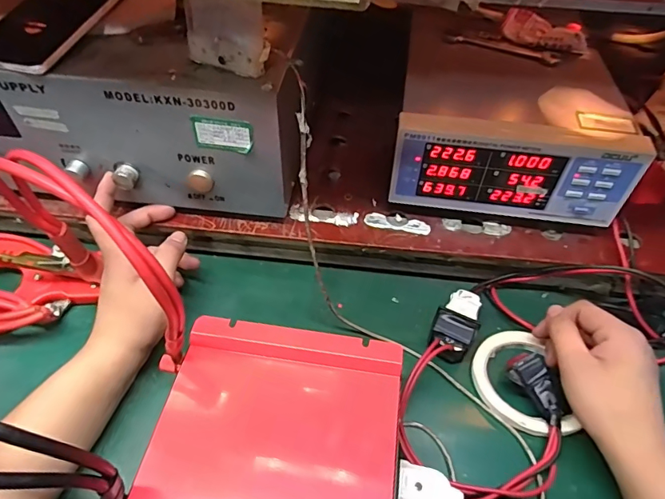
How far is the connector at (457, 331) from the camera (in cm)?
40.7
